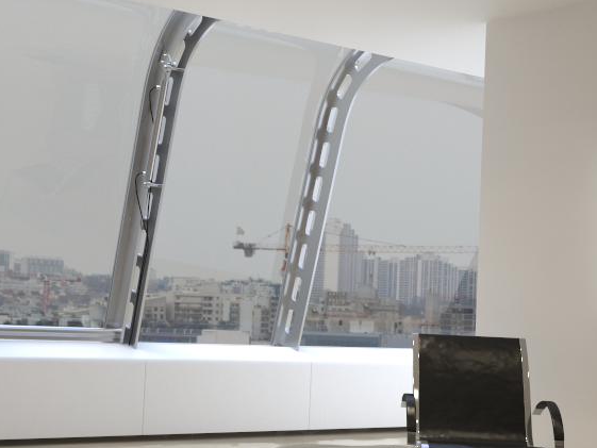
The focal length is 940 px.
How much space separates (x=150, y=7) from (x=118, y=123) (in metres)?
0.91

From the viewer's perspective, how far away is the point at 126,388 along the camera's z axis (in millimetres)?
6984

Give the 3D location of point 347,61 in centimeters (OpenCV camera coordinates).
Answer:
(39, -132, 779)

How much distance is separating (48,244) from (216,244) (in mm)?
1441

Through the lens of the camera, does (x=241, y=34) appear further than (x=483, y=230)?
Yes

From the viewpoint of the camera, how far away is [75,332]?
7.12m

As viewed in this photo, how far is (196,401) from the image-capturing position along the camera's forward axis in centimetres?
731

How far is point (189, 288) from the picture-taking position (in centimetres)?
777

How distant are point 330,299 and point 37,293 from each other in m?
2.73

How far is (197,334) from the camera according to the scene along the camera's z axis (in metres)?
7.91

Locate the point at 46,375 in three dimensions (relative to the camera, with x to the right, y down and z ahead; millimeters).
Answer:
(-1813, 1085, 6641)

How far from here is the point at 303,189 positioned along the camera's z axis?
814 cm

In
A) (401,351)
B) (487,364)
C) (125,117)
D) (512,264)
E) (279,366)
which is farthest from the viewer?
(401,351)

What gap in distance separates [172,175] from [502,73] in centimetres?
275

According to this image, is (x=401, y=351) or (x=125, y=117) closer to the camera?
(x=125, y=117)

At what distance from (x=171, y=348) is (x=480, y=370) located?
3.01 metres

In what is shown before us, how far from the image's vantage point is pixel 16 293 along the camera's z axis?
22.9 ft

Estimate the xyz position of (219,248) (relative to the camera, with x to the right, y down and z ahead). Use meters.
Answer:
(-0.66, 0.20, 7.83)

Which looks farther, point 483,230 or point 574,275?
point 483,230

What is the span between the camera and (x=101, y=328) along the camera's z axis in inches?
286

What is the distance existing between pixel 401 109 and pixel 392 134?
238 millimetres

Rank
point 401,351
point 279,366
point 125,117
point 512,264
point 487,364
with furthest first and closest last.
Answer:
point 401,351, point 279,366, point 125,117, point 512,264, point 487,364

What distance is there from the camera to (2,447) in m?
6.43
